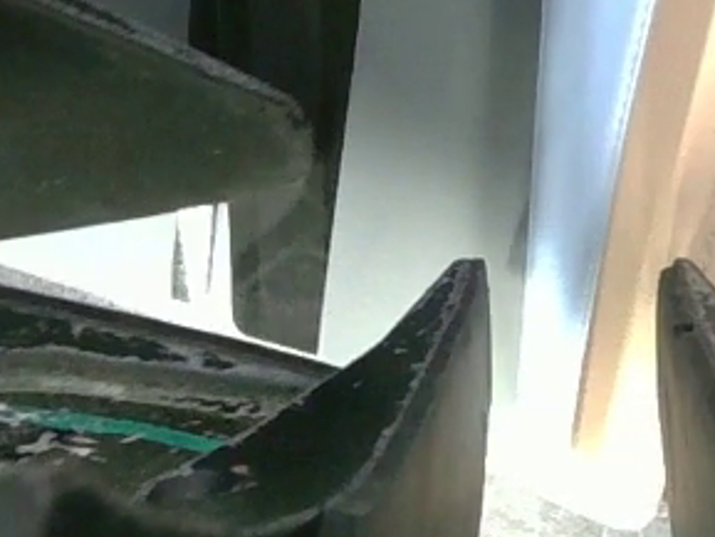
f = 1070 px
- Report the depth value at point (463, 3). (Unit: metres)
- 0.152 m
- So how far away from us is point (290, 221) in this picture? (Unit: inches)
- 7.2 in
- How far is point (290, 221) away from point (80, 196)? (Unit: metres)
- 0.033 m
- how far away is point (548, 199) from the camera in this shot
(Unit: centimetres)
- 15.8 cm
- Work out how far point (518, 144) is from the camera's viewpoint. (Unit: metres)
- 0.156 m
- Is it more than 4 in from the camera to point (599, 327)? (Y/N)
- Y
